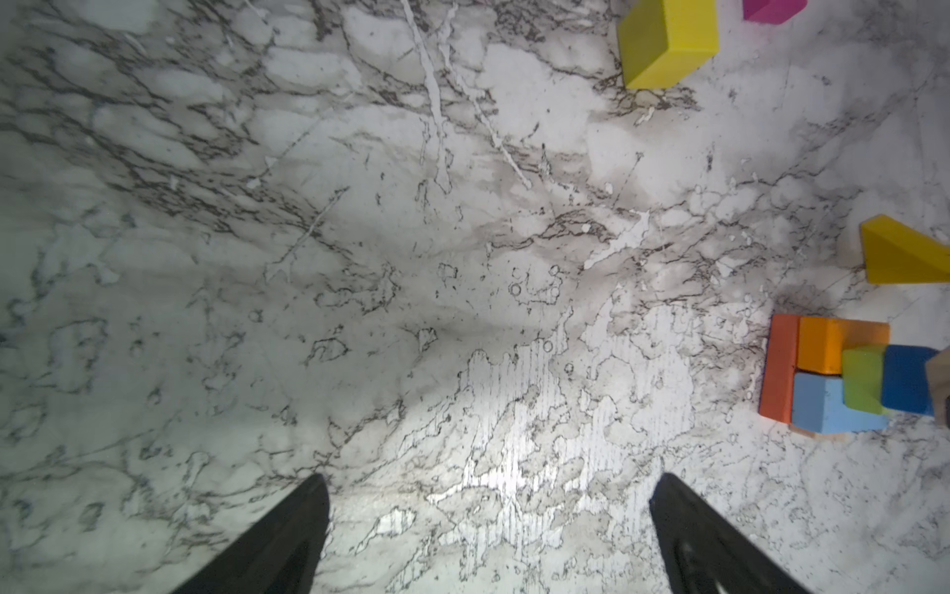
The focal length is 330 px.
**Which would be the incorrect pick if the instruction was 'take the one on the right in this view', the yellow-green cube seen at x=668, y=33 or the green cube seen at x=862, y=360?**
The yellow-green cube.

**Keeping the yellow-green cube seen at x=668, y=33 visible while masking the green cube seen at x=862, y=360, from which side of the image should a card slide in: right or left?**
Right.

